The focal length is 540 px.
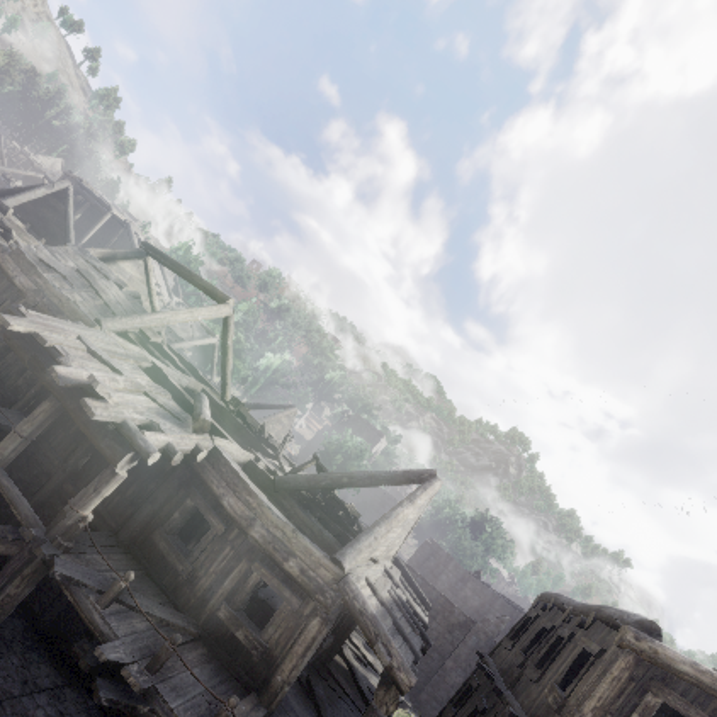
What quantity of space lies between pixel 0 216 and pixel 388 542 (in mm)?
21015

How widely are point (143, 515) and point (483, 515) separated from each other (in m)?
68.2

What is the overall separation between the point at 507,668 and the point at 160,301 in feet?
140

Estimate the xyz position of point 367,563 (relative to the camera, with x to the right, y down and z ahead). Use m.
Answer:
(0.23, 5.74, 14.99)

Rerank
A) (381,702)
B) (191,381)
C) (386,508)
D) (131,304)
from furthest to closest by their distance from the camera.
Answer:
(386,508) → (191,381) → (131,304) → (381,702)

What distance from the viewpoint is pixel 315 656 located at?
14687 millimetres

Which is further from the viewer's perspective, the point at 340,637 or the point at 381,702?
the point at 340,637

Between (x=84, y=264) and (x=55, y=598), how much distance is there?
10.3 metres

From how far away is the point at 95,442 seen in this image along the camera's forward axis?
1102cm

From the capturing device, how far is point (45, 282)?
15520 mm

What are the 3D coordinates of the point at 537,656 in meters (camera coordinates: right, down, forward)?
(4.46, 7.49, 13.55)

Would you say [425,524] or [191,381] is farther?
[425,524]

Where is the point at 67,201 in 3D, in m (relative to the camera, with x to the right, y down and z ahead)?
(-15.54, -8.29, 28.59)

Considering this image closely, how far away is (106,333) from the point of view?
47.8 feet

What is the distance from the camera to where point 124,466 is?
36.1ft

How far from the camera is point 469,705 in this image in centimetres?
1536

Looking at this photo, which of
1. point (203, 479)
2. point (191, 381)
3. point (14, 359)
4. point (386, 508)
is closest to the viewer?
point (203, 479)

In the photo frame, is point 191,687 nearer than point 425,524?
Yes

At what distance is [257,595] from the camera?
52.4 feet

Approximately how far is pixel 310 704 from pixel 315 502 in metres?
5.09

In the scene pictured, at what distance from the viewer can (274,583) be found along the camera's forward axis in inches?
453

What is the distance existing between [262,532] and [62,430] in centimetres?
611

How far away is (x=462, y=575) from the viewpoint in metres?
48.8
